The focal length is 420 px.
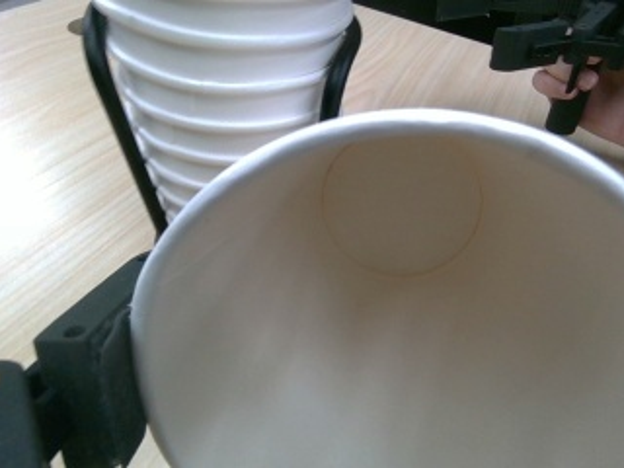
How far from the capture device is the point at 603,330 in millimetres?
70

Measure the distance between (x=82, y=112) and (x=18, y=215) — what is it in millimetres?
113

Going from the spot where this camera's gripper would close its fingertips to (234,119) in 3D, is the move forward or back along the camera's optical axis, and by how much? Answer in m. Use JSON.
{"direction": "forward", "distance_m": 0.028}

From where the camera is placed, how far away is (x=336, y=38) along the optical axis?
0.140 metres

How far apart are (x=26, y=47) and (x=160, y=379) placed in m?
0.441

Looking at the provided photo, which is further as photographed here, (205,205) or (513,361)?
(513,361)

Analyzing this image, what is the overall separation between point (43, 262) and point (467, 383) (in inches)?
8.91

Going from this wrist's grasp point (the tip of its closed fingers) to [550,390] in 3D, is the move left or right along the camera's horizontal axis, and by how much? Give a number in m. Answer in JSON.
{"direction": "right", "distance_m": 0.030}

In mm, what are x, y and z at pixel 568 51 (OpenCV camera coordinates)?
(143, -102, 226)

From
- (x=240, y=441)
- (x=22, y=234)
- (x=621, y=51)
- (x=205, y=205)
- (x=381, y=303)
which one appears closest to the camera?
(x=205, y=205)

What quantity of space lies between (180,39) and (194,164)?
0.045m

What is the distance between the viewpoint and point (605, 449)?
6.8cm

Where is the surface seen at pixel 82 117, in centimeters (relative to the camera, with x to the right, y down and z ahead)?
(-17.2, -8.7, 32.5)

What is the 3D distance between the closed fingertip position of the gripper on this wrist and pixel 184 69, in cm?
8.0

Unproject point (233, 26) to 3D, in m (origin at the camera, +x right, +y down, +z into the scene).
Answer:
(-0.022, -0.058, 0.119)

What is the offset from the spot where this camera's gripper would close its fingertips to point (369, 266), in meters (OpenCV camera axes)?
(0.002, 0.004, 0.026)

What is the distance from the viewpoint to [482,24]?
0.549 metres

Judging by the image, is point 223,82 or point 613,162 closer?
point 223,82

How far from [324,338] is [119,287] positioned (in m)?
0.052

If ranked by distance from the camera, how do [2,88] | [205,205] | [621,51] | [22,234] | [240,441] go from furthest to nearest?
[2,88], [22,234], [621,51], [240,441], [205,205]

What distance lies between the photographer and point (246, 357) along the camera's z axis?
0.089 meters

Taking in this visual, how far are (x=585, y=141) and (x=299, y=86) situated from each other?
0.348 metres

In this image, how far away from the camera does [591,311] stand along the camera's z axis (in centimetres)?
7.2

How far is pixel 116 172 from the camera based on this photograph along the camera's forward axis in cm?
28.5

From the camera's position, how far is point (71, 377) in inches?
2.44

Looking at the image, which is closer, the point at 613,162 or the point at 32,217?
the point at 32,217

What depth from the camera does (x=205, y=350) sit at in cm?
8.1
